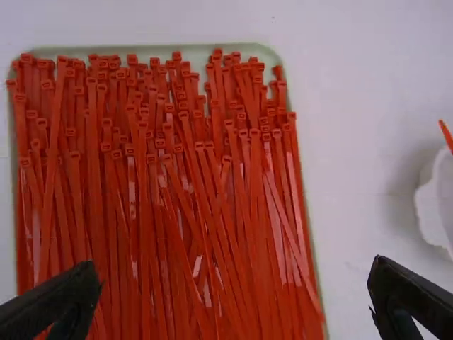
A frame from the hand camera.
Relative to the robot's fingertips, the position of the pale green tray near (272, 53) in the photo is higher.
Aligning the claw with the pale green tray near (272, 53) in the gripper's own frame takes 4 cm to the right and 6 cm up.
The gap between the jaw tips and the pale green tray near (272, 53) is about 26 cm.
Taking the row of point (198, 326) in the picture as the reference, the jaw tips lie above it.
